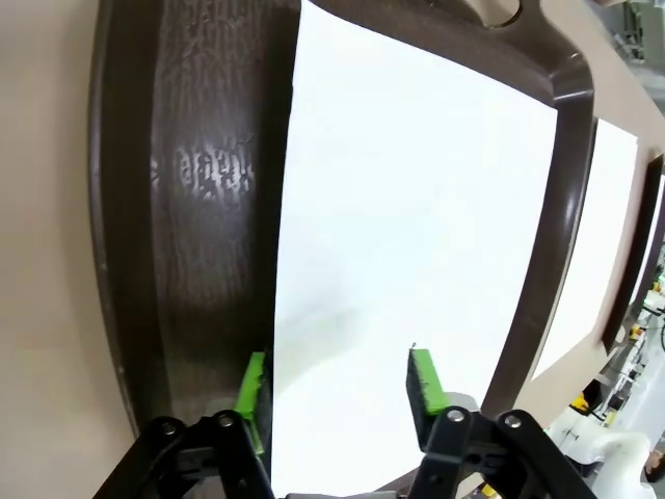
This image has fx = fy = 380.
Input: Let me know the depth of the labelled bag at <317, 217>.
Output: Not in frame
